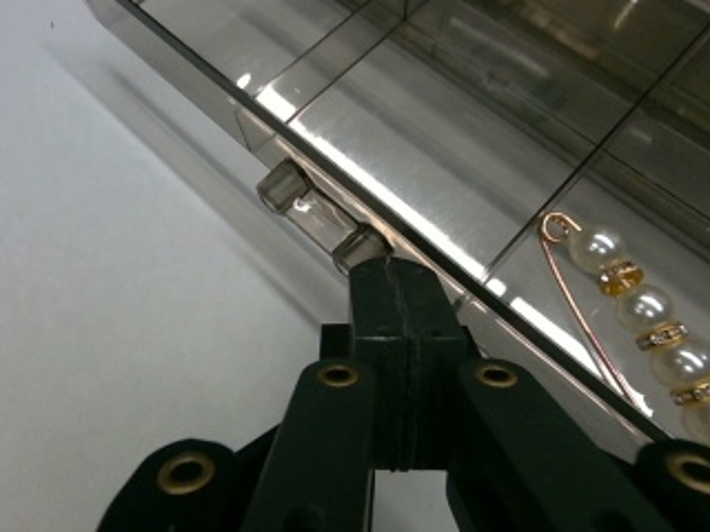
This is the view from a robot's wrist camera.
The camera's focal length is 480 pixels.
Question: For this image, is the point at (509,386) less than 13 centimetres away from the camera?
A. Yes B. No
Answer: A. Yes

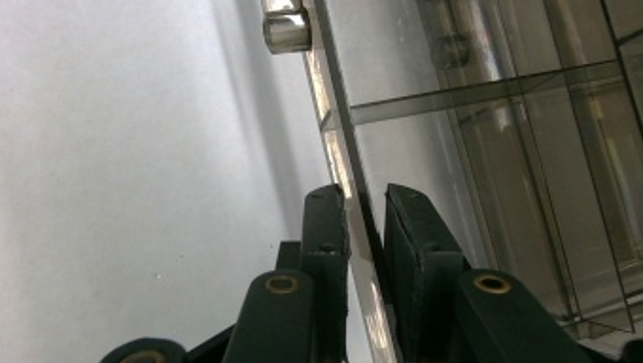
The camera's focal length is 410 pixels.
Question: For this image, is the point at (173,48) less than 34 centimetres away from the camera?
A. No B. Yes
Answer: B. Yes

